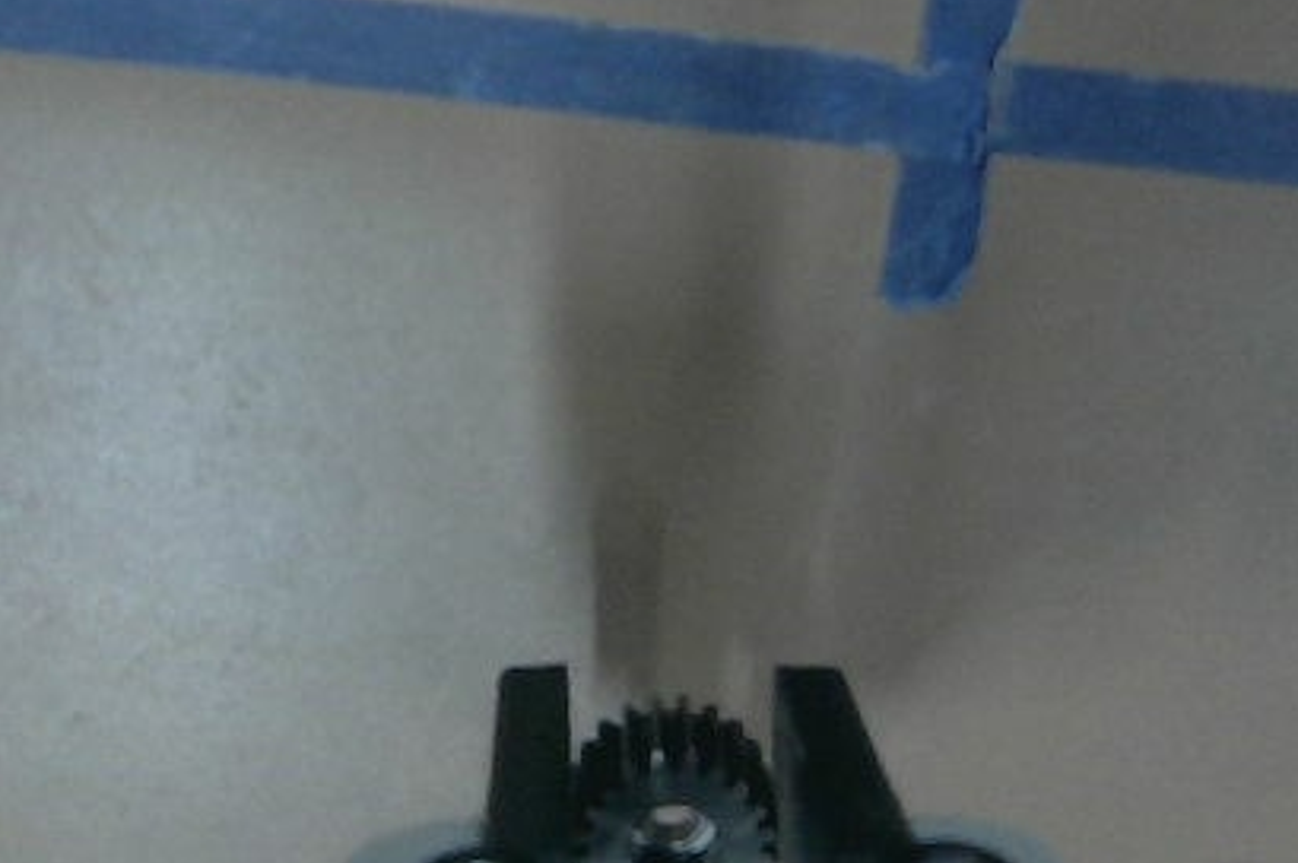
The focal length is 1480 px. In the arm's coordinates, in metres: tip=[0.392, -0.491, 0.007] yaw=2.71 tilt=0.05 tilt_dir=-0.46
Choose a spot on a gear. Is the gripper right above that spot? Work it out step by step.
Gear: pixel (671, 775)
Spot straight below the gripper: (670, 759)
Offset right in the image ≈ 0.000 m
Offset up in the image ≈ 0.002 m
Image right, in the arm's axes = (cos(yaw), sin(yaw)) = (cos(2.71), sin(2.71)) = (-0.908, 0.418)
Image up, in the arm's axes = (-sin(yaw), cos(yaw)) = (-0.418, -0.908)
Move = offset right × image right + offset up × image up = 0.000 × (-0.908, 0.418) + 0.002 × (-0.418, -0.908) = (-0.001, -0.002) m
Goal = tip + move = (0.392, -0.491) + (-0.001, -0.002) = (0.391, -0.493) m
Length of the move = √((-0.001)² + (-0.002)²) = 0.002 m
Lined up (within 0.02 m)? 0.002 < 0.02, so yes
